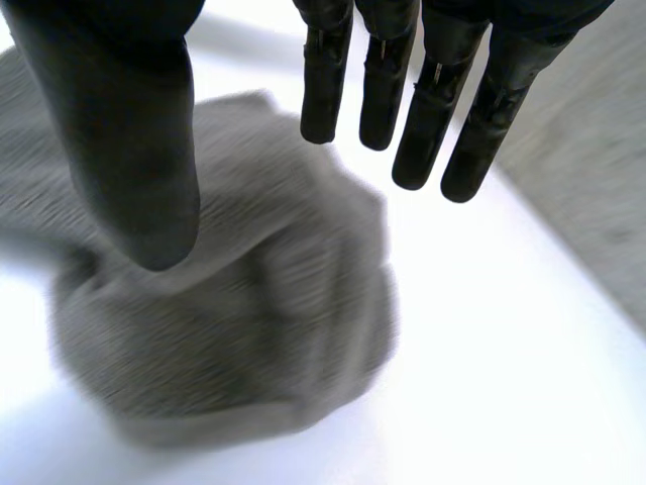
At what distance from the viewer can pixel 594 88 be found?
58.7 centimetres

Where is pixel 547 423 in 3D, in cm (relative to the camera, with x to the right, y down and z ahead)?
(21.3, 17.3, 36.8)

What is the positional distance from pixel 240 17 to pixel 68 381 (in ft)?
1.749

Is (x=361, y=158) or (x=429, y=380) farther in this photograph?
(x=361, y=158)

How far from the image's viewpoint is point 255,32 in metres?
0.561

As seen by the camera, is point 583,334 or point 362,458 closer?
point 362,458

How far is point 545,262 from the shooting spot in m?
0.574

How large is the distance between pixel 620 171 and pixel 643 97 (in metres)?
0.103

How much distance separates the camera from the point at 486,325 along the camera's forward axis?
41.0 centimetres

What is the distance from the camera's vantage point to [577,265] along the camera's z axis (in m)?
0.630

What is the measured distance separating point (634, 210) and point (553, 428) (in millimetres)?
390

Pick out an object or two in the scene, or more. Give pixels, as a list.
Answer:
- towel [233,333]

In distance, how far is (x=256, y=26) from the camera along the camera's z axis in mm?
569

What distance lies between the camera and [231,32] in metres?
0.532

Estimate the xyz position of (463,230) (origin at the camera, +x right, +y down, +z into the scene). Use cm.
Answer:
(18.3, -1.1, 50.3)

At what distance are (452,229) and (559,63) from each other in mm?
356

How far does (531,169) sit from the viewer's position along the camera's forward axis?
667mm

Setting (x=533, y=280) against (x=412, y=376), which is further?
(x=533, y=280)
